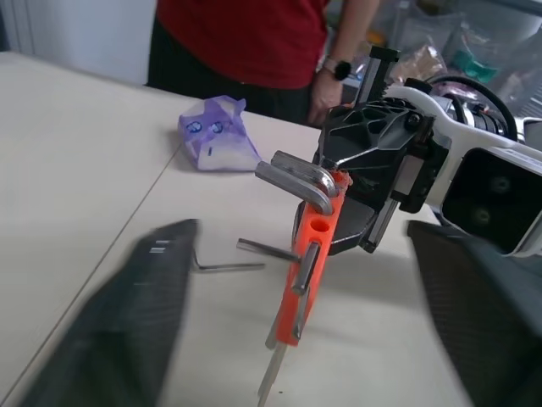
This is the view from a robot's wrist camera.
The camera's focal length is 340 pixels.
Distance from camera to the spot at <434, 181>: does it exceed 10 inches? True or false?
False

Find the depth of the spot at <29, 343>. Answer in inches. Digits only.
8.2

How long would a straight line from the spot at <508, 152> to the spot at <307, 84> be (inches)? Digits only.
26.2

When you look at this picture and think about how far things are from the camera, which would you say is nearer, the spot at <307, 84> or the spot at <521, 233>?
spot at <521, 233>

How far off is the spot at <331, 191> from the spot at <521, 233> (inches)? Digits only.
4.1

Estimate how far from the lens the spot at <39, 334> is. Answer in inches. Digits only.
8.4

Guess how far the spot at <508, 152> is from the lens. Answer in inches. Digits only.
6.0

